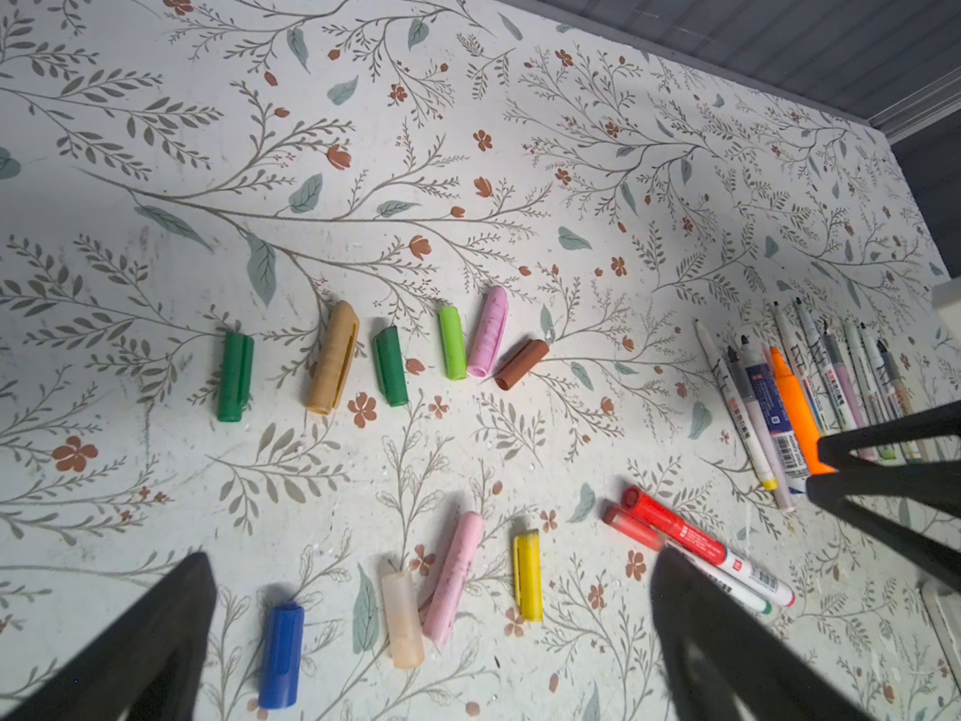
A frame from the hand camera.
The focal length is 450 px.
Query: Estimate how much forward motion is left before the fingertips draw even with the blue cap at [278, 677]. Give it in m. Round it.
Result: The blue cap at [278, 677]: 0.05 m.
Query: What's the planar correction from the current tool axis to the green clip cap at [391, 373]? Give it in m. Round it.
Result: To center the green clip cap at [391, 373] on the tool axis, the gripper moves 0.02 m left and 0.05 m down.
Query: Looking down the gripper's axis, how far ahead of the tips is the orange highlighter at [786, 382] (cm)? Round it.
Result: About 26 cm, forward only.
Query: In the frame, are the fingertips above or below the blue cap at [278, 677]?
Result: In the frame, the fingertips are above the blue cap at [278, 677].
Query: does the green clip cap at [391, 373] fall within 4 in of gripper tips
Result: No
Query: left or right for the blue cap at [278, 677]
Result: For the blue cap at [278, 677], it's left.
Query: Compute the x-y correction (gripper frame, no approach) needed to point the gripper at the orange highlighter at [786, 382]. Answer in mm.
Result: The gripper should go 310 mm right and 133 mm down.
